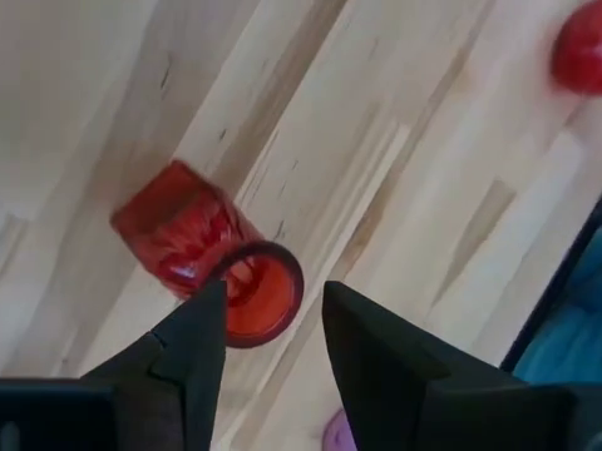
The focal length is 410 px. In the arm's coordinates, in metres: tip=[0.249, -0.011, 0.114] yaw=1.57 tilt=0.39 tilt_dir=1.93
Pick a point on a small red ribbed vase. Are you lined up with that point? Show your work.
Small red ribbed vase: at (197, 244)
Where the gripper would land: (179, 217)
Error right in the picture: about -0.010 m, ignoring height (the point only appears right of the landing spot because of the viewpoint)
Error up in the picture: about 0.004 m
Picture right, in the arm's axes = (cos(yaw), sin(yaw)) = (cos(1.57), sin(1.57)) = (0.001, 1.000)
Picture up, in the arm's axes = (-sin(yaw), cos(yaw)) = (-1.000, 0.001)
Move = error right * picture right + error up * picture up = -0.010 * (0.001, 1.000) + 0.004 * (-1.000, 0.001) = (-0.004, -0.010) m
Goal = tip + move = (0.249, -0.011) + (-0.004, -0.010) = (0.245, -0.021) m
Length of the move = sqrt((-0.004)^2 + (-0.010)^2) = 0.011 m
Lined up (within 0.02 m)? 0.011 < 0.02, so yes
